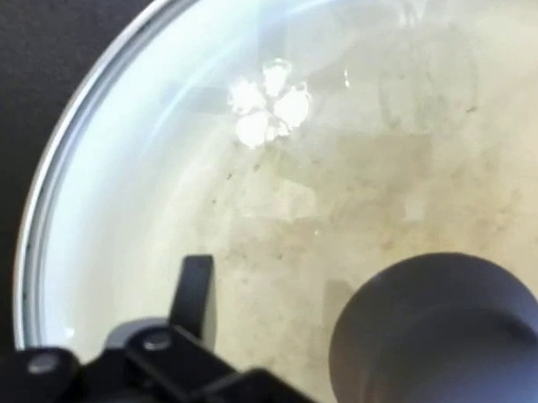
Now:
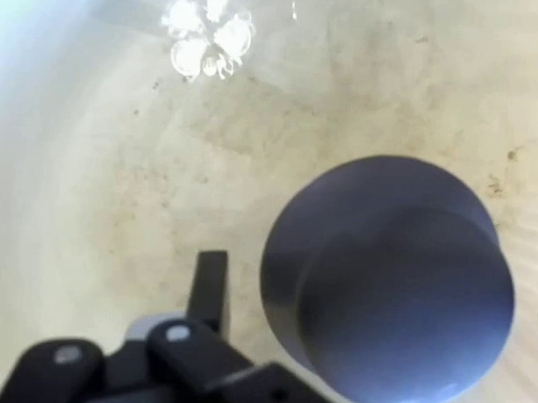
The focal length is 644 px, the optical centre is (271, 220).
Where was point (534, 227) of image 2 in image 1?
out of view
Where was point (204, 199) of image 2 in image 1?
[279, 273]
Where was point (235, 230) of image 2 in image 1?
[311, 299]
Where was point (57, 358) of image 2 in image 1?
on the gripper
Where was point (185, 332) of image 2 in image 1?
on the gripper
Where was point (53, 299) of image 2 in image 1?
hidden
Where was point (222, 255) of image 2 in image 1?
on the gripper
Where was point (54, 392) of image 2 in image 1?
on the gripper
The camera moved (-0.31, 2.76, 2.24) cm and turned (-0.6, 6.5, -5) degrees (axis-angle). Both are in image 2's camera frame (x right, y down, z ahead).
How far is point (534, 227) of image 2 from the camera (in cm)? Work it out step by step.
Match in image 1: out of view, so can't triangulate
Depth by eye: about 26.6 cm
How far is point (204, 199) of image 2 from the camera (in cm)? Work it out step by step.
Match in image 1: (279, 273)
Lens distortion: small
With the camera's turn undone = (279, 273) rotated by (0.6, -6.5, 5) degrees = (201, 264)
Parallax in y = 264 - 199 = 65 px
Pixels from centre = 264 - 220 = 44 px
Depth = (focal length * move down - pixels from centre * move ahead) / parallax = (644 * 2.76 - 44 * 2.24) / 65 = (1777.44 - 98.56) / 65 = 1678.88 / 65 = 25.8 cm
